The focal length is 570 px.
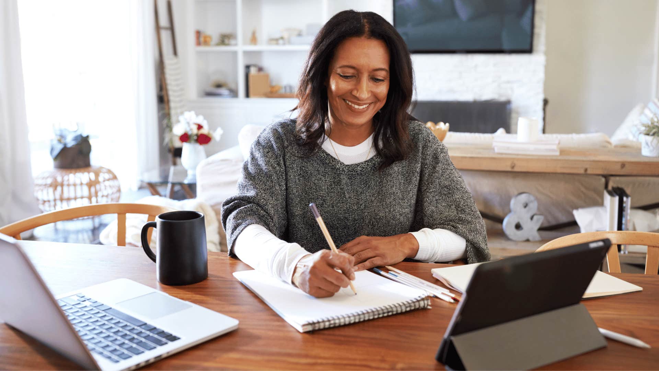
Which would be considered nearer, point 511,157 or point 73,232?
point 511,157

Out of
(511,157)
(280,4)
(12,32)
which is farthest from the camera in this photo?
(280,4)

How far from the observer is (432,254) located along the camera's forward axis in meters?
1.12

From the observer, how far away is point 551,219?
267 centimetres

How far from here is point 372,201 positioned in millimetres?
1245

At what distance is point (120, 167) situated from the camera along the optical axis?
194 inches

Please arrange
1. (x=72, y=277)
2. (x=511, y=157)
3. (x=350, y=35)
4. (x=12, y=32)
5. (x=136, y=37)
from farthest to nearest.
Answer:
1. (x=136, y=37)
2. (x=12, y=32)
3. (x=511, y=157)
4. (x=350, y=35)
5. (x=72, y=277)

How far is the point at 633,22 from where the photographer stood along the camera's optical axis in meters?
5.36

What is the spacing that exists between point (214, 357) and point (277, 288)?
222 mm

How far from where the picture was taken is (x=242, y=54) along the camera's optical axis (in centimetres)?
571

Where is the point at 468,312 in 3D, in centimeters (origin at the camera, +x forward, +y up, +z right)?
(60, -13, 14)

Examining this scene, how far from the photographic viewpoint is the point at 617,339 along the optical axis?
28.2 inches

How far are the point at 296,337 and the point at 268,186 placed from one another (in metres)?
0.52

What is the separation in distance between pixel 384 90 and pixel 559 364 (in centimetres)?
72

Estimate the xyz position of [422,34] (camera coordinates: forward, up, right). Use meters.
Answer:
(5.42, 1.44, 0.89)

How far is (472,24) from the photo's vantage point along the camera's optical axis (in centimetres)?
530

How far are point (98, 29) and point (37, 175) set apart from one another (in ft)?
5.17

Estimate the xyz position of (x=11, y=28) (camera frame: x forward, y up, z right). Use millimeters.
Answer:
(3387, 933, -1891)

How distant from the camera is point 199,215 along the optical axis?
919 millimetres

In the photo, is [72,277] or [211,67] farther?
[211,67]

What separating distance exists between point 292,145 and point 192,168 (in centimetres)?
246

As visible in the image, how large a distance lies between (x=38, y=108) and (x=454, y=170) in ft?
12.0

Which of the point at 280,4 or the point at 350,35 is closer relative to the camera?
the point at 350,35
